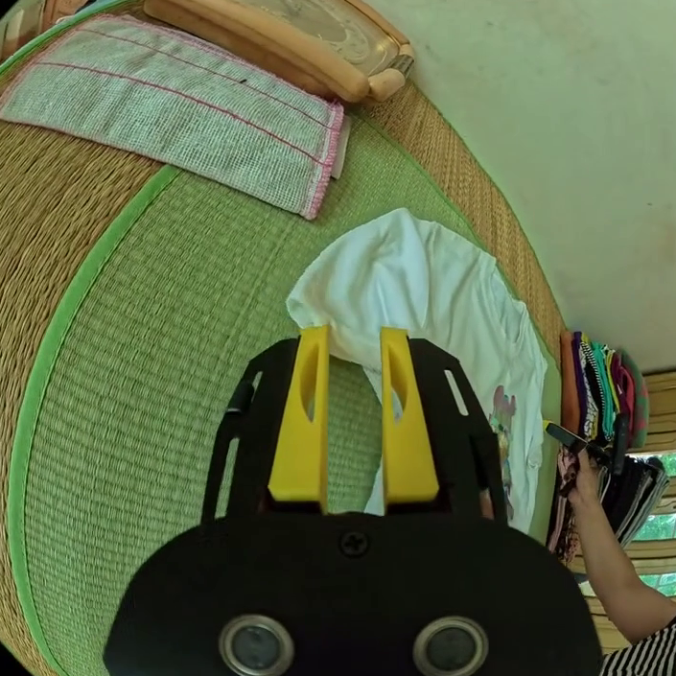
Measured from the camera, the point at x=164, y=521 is 145 mm away.
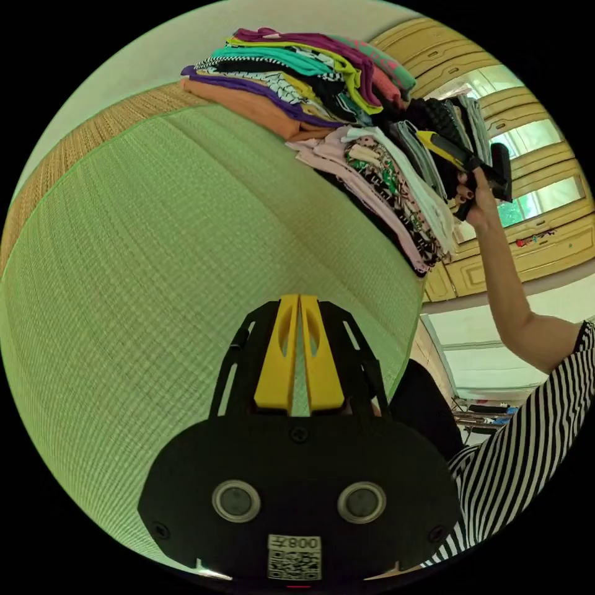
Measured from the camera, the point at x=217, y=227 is 230 mm away.
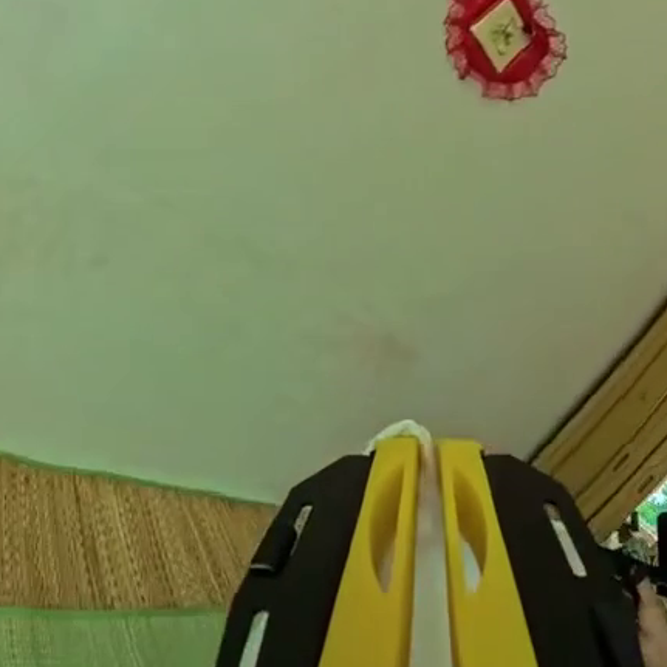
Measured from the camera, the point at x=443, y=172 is 1022 mm away.
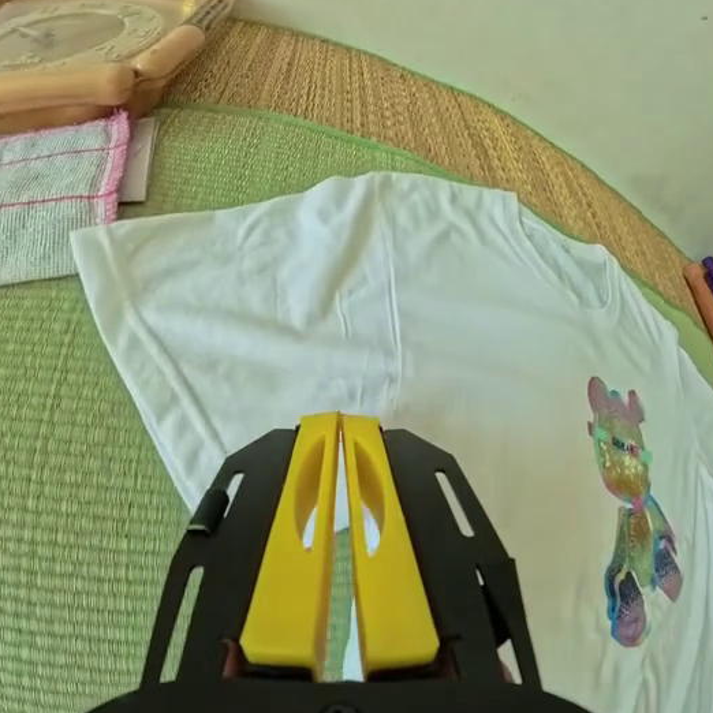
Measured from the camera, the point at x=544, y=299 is 432 mm away.
